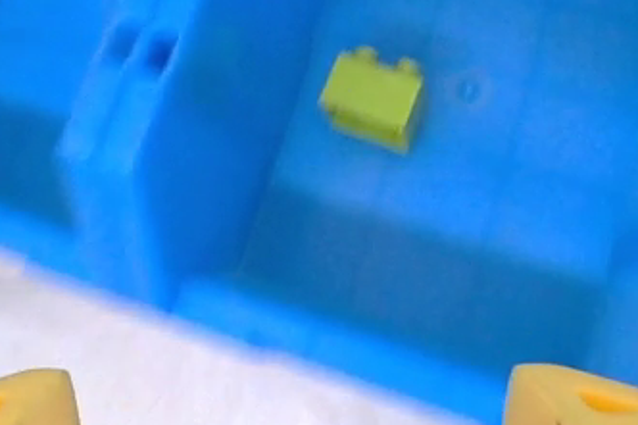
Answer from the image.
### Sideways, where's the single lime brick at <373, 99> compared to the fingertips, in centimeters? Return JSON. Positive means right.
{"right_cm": 3.1}

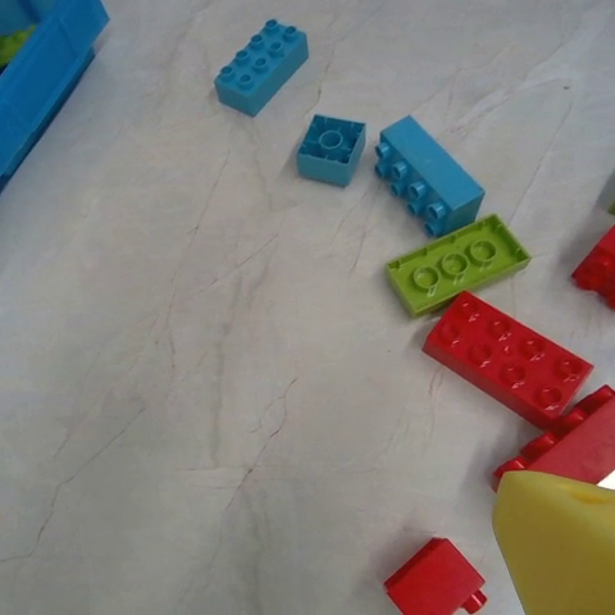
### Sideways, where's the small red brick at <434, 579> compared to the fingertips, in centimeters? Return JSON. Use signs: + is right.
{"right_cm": 7.3}

